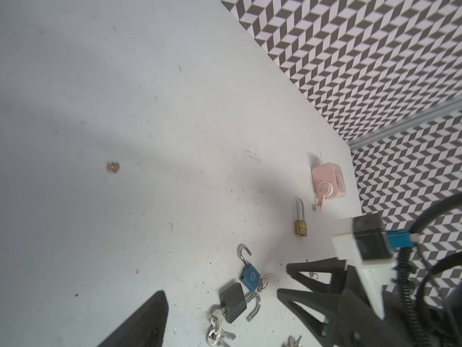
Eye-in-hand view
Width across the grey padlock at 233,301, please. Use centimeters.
About 3.0 centimeters across.
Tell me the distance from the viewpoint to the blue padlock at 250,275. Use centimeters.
Its depth is about 26.4 centimeters.
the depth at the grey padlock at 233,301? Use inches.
Its depth is about 9.1 inches.
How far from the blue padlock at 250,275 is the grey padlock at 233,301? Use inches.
Roughly 1.6 inches.
